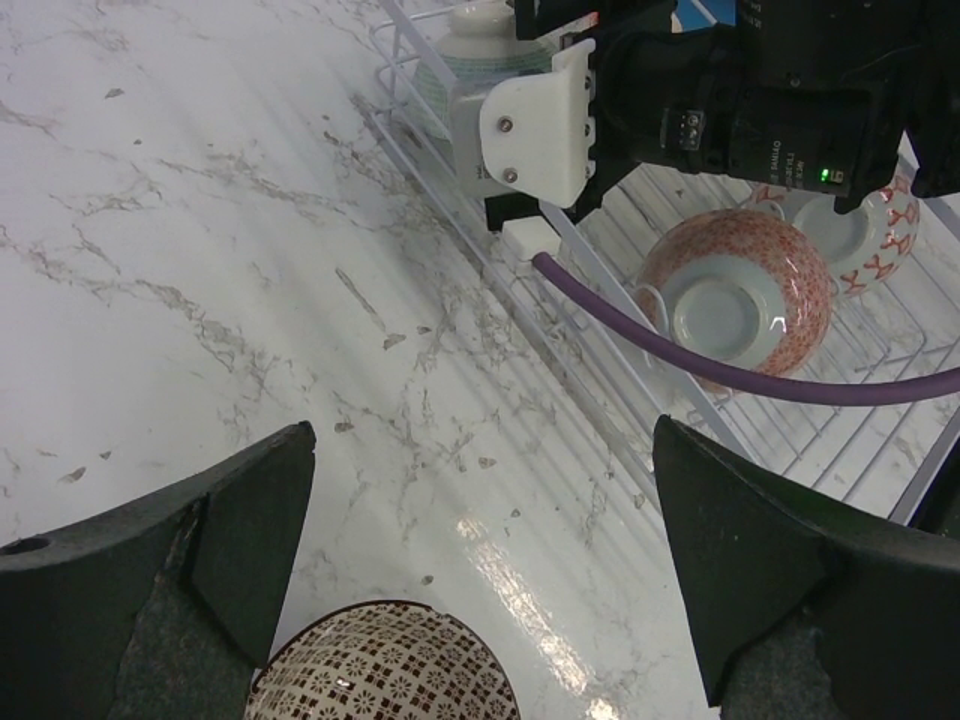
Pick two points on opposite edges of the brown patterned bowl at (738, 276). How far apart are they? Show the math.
Actual span: about 10.7 cm
Edges: (649, 256), (829, 316)
Apparent span = sqrt((829 - 649)^2 + (316 - 256)^2) = 190 px
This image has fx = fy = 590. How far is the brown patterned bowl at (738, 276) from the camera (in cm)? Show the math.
Depth = focal length * actual span / apparent span = 590 * 10.7 / 190 = 33.2 cm
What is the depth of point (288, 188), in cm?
37.2
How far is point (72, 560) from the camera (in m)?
0.067
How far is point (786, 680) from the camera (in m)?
0.083
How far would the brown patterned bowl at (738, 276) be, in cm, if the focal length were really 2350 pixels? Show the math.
Depth = focal length * actual span / apparent span = 2350 * 10.7 / 190 = 132.3 cm
